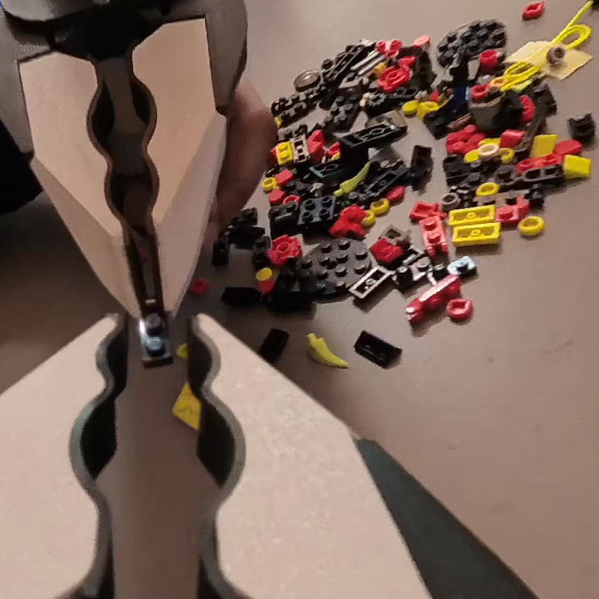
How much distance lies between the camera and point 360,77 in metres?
0.359

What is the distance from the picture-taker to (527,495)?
193mm

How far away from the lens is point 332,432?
96 millimetres

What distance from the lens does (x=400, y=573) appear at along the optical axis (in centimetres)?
7.4

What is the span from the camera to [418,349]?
0.780 ft

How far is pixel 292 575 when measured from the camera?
0.230ft

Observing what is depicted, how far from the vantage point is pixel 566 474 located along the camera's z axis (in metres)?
0.194
